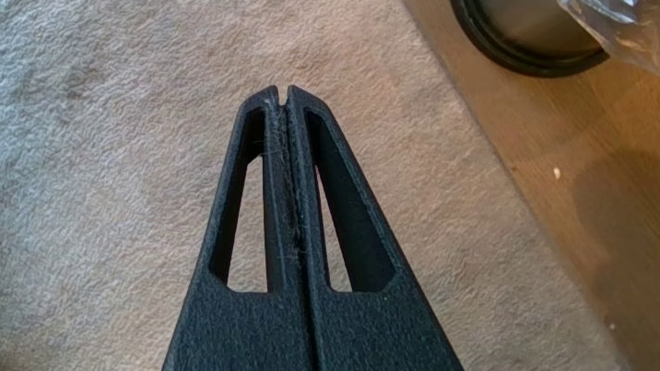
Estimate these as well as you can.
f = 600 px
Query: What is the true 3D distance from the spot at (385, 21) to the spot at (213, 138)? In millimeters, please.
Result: Around 250 millimeters.
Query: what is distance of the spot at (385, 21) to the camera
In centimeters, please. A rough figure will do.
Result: Maybe 73 centimeters.
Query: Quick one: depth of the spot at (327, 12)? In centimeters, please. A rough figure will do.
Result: It's about 71 centimeters away.
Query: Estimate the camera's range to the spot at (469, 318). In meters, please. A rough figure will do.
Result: I'd say 0.72 meters.
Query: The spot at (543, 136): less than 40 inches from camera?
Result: yes
